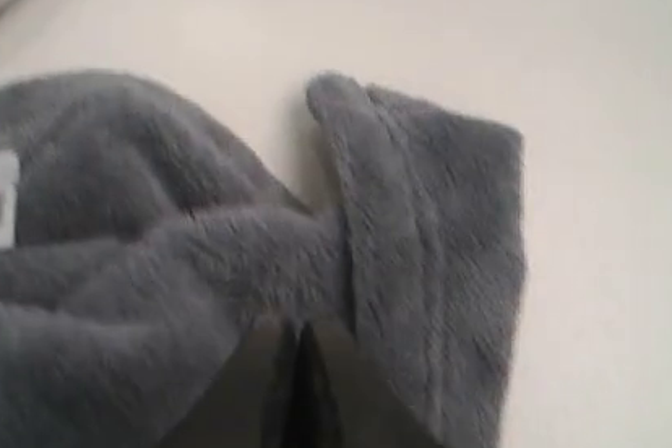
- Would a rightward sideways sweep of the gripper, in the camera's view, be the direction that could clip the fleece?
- no
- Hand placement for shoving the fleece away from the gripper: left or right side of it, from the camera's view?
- right
